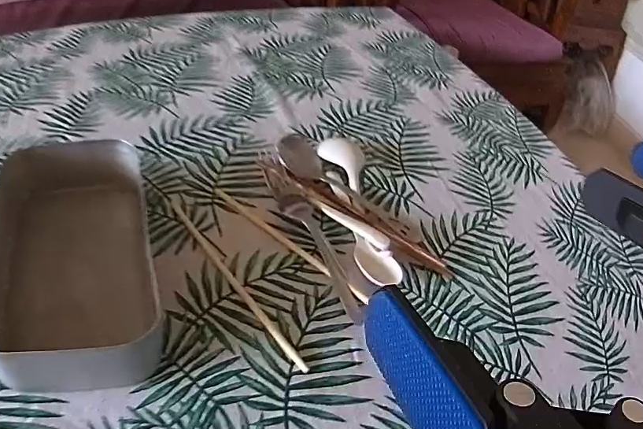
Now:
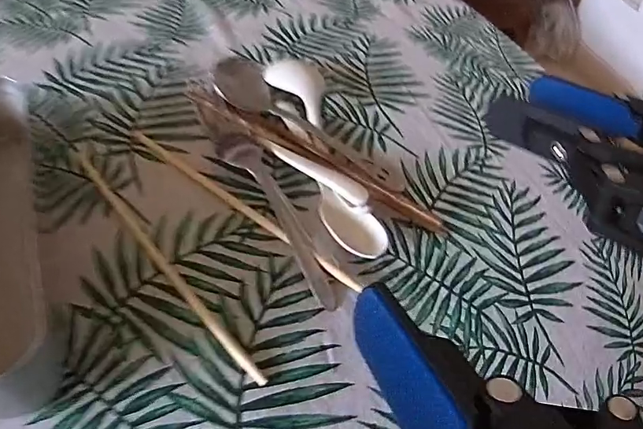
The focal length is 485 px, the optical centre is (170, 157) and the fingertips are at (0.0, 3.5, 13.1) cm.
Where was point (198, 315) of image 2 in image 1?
[261, 322]
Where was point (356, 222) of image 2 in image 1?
[380, 263]
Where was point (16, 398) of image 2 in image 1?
[126, 373]
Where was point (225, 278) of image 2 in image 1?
[282, 298]
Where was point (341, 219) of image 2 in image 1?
[369, 261]
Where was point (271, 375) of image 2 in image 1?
[312, 366]
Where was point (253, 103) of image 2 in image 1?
[307, 172]
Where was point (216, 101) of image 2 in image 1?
[280, 169]
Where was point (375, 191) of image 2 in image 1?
[397, 242]
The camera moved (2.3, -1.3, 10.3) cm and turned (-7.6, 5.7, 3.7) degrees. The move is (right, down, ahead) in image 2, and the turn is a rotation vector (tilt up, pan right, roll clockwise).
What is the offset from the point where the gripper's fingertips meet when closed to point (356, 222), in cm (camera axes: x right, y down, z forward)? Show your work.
Match in image 1: (380, 263)
Lens distortion: too large to triangulate
Estimated depth ≈ 27.4 cm
Right of the camera ≈ 11.1 cm
Down from the camera ≈ 3.9 cm
Offset = (right, down, depth) − fingertips = (11.1, 3.9, 27.4) − (0.0, 3.5, 13.1) = (11.1, 0.4, 14.3) cm
If I closed now, would that point be between the fingertips? no
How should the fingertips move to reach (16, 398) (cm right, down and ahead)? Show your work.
Match in image 1: (126, 373)
Lens distortion: too large to triangulate
Estimated depth ≈ 19.2 cm
Right of the camera ≈ -6.9 cm
Down from the camera ≈ 10.9 cm
Offset = (right, down, depth) − fingertips = (-6.9, 10.9, 19.2) − (0.0, 3.5, 13.1) = (-6.9, 7.4, 6.1) cm
If I closed now, would that point be between the fingertips? no
